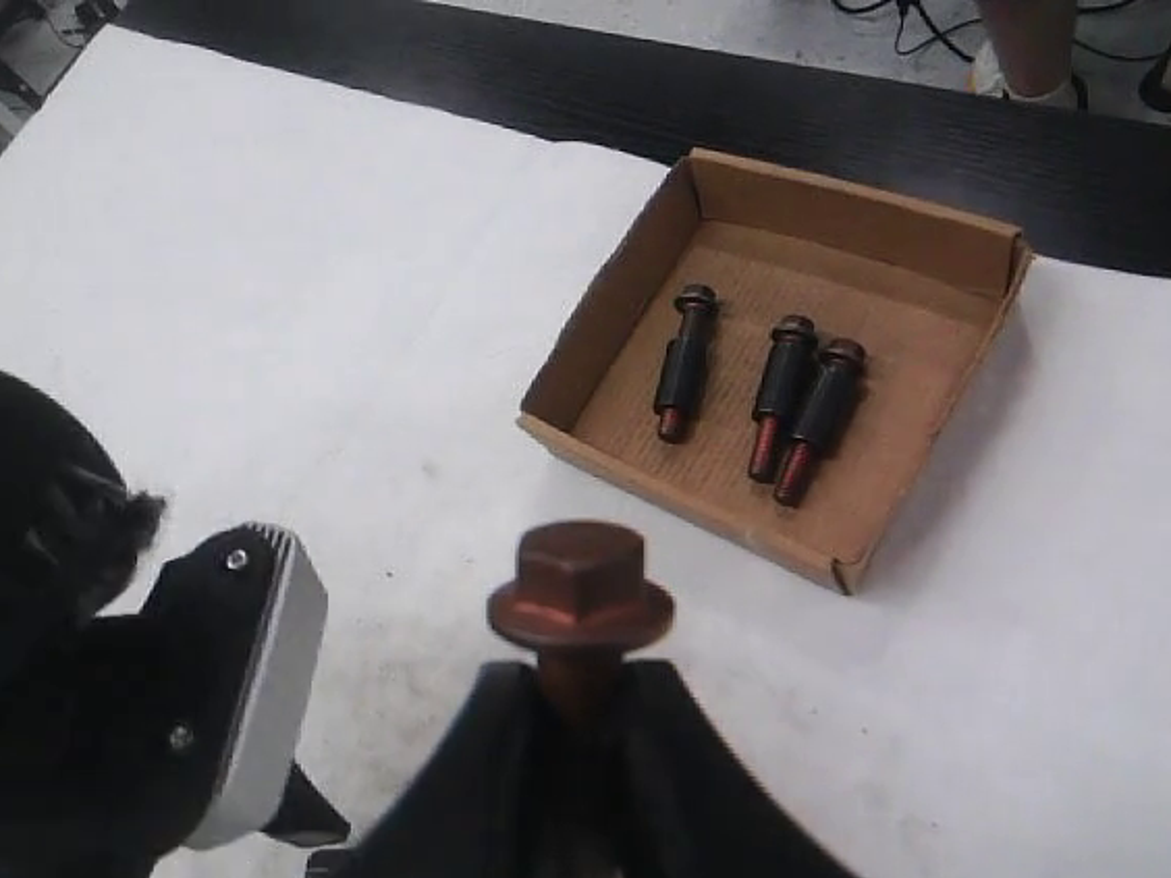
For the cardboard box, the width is 16.0 cm.
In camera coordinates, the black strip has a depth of 57.5 cm.
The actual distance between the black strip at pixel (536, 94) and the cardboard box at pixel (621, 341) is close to 18.6 cm.
